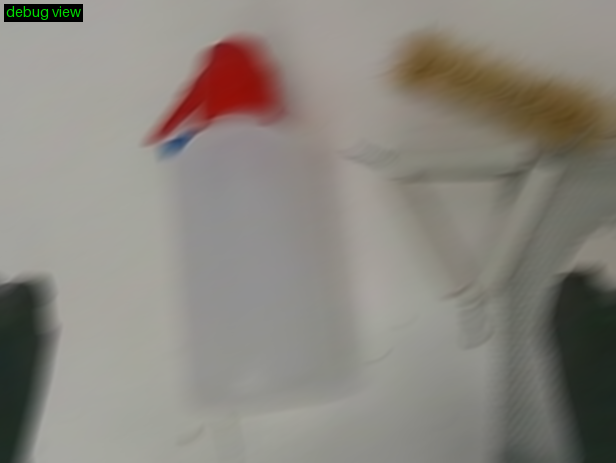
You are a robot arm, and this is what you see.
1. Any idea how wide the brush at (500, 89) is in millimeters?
25 mm.
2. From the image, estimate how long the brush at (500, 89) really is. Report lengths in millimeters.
91 mm.
